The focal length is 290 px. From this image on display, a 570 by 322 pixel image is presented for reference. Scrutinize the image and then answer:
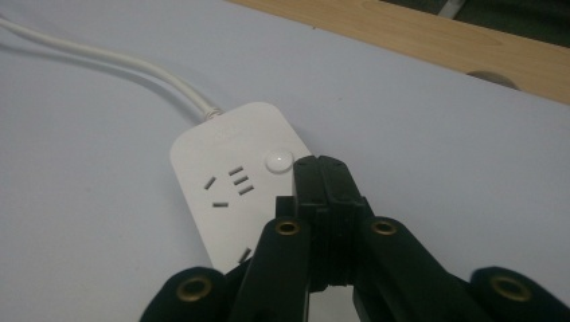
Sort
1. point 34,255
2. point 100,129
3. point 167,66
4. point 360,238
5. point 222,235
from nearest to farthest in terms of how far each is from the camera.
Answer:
point 360,238, point 222,235, point 34,255, point 100,129, point 167,66

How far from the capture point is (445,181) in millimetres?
173

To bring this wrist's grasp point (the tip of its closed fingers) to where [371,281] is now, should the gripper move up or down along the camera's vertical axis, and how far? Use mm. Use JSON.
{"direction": "down", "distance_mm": 19}

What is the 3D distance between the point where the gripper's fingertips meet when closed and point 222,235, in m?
0.049

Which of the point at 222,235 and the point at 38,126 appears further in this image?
the point at 38,126

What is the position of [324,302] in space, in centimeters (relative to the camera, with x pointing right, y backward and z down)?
(1.8, -12.6, 6.1)

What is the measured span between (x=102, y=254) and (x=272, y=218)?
0.104 meters

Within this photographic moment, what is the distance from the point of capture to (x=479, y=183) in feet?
0.564

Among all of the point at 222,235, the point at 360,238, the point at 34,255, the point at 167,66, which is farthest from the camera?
the point at 167,66

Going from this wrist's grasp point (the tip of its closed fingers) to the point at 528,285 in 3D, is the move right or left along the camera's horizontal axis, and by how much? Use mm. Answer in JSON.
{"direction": "right", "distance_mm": 37}

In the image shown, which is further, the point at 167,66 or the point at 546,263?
the point at 167,66

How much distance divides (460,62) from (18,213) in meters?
0.338

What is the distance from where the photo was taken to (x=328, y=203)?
75 millimetres

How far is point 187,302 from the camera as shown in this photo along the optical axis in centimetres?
5.3

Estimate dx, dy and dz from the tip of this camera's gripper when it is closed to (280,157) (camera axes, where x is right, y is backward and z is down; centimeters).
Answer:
(-1.1, -3.7, -1.0)

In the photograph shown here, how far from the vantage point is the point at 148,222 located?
171mm

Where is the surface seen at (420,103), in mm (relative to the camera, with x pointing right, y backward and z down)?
(96, -205, -41)

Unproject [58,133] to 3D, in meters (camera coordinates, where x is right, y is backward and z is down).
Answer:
(-0.164, -0.210, -0.021)

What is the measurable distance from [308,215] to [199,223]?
0.077 meters

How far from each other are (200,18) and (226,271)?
24.4 cm

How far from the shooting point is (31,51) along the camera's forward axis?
26.3 centimetres

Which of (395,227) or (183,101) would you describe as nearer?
(395,227)

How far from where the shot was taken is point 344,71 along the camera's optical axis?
0.226m

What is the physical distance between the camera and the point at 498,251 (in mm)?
151

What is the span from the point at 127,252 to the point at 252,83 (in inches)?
5.60

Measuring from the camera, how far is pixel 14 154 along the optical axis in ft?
0.665

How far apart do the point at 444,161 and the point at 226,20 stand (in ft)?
0.721
